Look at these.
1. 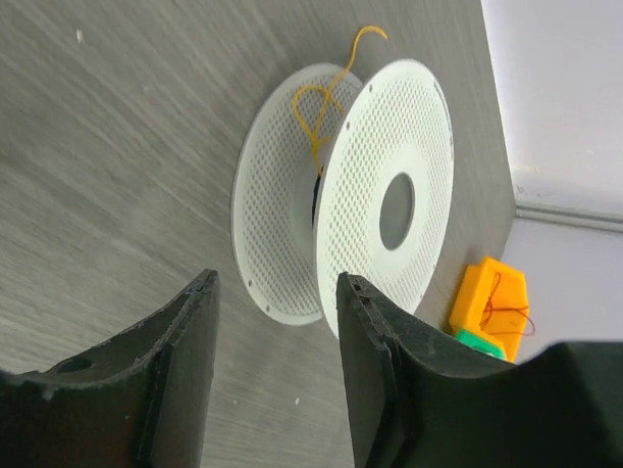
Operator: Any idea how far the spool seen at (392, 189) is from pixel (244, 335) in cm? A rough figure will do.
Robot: 14 cm
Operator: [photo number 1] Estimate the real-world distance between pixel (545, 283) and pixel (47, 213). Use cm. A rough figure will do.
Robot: 90 cm
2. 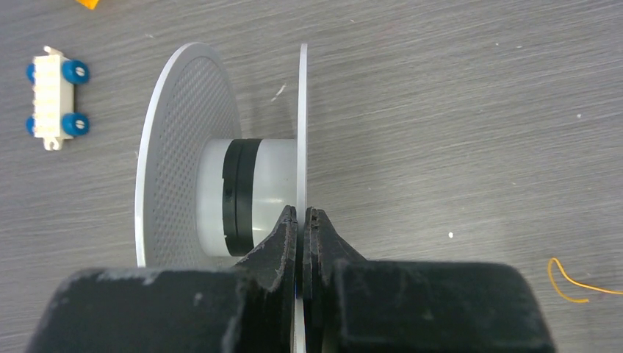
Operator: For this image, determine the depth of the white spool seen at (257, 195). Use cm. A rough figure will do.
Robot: 18 cm
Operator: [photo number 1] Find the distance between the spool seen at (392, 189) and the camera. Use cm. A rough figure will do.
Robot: 30 cm
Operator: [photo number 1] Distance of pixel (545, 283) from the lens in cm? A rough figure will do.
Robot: 87 cm
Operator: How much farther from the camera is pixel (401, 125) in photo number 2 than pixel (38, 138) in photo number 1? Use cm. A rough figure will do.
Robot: 16 cm
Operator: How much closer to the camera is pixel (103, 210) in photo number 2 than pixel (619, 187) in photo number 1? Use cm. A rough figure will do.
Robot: 40 cm
